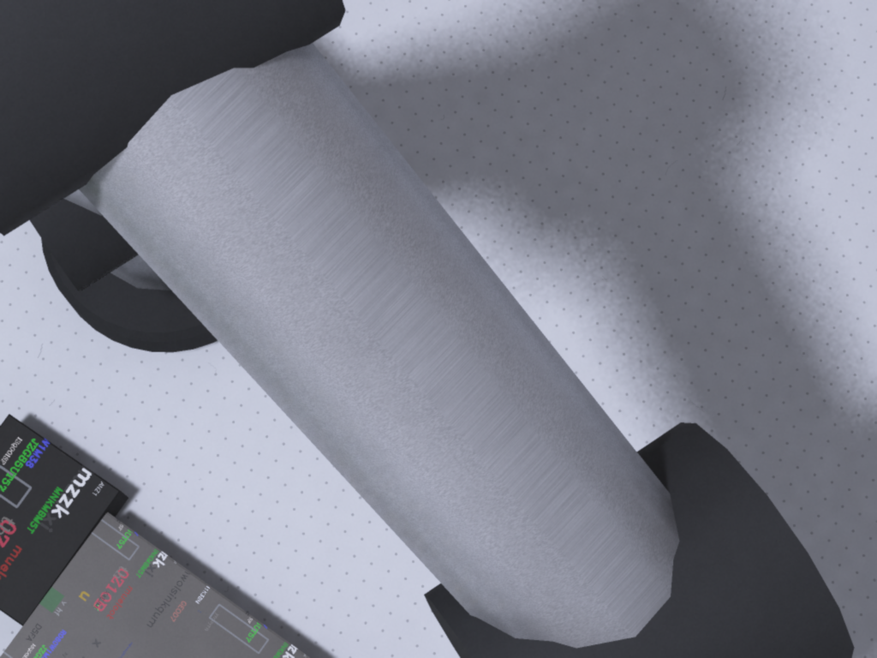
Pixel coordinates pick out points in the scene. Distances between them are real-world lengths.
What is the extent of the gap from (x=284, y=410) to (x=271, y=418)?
47.9cm

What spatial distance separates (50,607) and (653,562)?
1.544 ft

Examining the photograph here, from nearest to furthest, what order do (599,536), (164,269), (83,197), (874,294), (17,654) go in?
(164,269), (599,536), (83,197), (17,654), (874,294)

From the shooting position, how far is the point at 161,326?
1.020 meters

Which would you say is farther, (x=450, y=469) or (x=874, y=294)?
(x=874, y=294)

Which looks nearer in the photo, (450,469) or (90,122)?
(90,122)

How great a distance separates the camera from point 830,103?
3.551 feet

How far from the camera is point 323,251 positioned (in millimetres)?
524

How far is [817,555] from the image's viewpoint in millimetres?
1032

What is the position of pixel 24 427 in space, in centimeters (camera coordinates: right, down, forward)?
(-20.9, 5.0, 101.7)

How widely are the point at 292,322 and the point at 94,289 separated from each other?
0.511m

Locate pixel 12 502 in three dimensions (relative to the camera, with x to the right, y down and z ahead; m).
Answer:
(-0.213, 0.087, 1.009)

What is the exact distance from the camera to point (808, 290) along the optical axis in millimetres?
1061

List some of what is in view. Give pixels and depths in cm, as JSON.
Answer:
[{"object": "box", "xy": [43, 515], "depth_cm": 100.7}]

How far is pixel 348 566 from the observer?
103.0 centimetres

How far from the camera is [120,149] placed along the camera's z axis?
1.634ft

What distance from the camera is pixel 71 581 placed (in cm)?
99.7

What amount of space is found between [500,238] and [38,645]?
0.316 m
